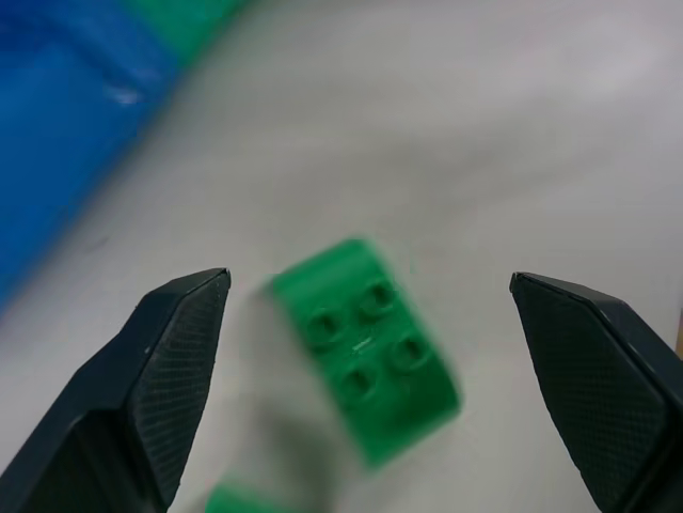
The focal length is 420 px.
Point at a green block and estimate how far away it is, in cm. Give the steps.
Position in the image: (385, 373)
Opposite edges: (318, 254), (420, 437)
Apparent size = sqrt((420 - 318)^2 + (437 - 254)^2) = 210 px
Real size ≈ 6.2 cm
Distance from the camera = focal length * real size / apparent size = 420 * 6.2 / 210 = 12.4 cm
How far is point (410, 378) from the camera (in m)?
0.116
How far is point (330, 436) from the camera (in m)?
0.120
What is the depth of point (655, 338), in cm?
6.6
